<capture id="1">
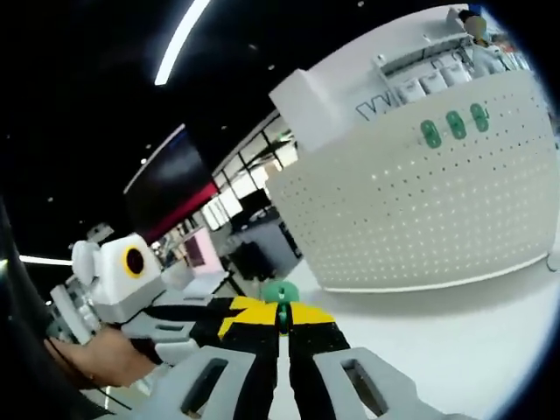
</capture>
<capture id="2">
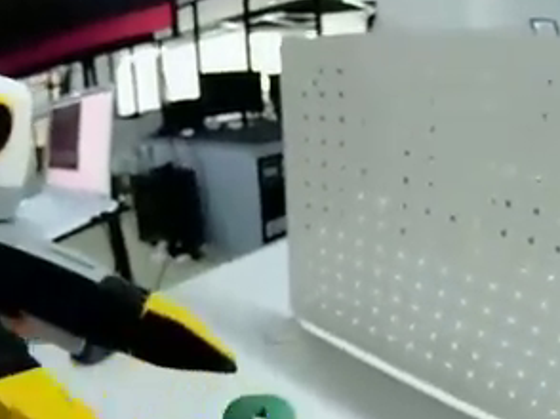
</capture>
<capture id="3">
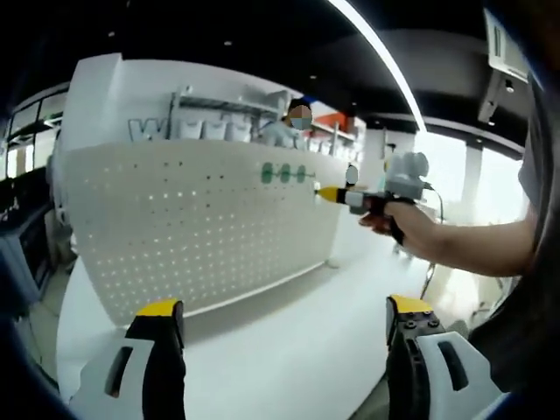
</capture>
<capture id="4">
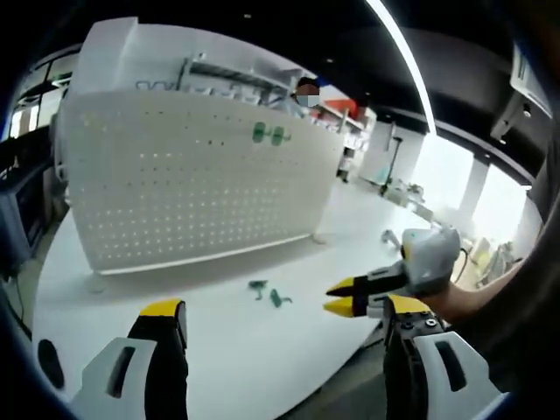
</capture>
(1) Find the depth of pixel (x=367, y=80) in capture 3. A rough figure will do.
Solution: The depth is 2.6m.
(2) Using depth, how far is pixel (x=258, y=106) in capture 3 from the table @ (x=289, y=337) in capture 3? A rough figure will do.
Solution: Just about 2.7m.
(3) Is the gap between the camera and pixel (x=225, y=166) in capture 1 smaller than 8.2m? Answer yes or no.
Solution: Yes.
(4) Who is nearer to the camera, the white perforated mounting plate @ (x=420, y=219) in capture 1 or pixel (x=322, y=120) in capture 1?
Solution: The white perforated mounting plate @ (x=420, y=219) in capture 1 is in front.
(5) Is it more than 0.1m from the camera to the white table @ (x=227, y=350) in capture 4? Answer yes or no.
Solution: Yes.
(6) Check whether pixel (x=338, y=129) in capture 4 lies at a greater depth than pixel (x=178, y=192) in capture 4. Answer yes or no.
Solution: Yes.
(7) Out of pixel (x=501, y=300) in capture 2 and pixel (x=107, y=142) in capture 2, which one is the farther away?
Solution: Probably pixel (x=107, y=142) in capture 2.
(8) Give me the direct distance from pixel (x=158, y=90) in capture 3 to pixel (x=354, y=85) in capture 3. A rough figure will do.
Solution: Close to 3.4m.
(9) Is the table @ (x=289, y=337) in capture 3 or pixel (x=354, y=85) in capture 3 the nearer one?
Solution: The table @ (x=289, y=337) in capture 3 is in front.
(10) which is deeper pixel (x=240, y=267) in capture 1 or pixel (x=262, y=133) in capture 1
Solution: It would be pixel (x=262, y=133) in capture 1.
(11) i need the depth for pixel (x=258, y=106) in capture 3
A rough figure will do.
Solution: Roughly 2.4m from the viewpoint.
